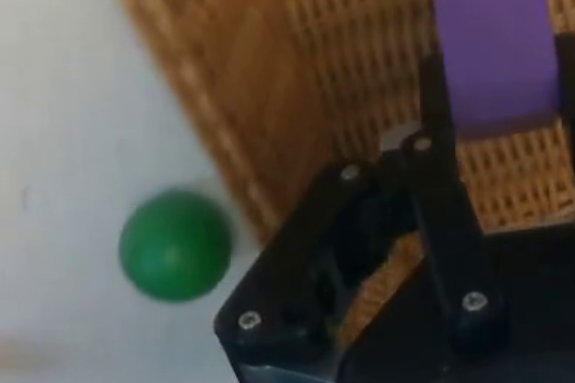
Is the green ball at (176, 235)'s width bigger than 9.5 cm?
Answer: no
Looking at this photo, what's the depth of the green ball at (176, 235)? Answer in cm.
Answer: 34.8
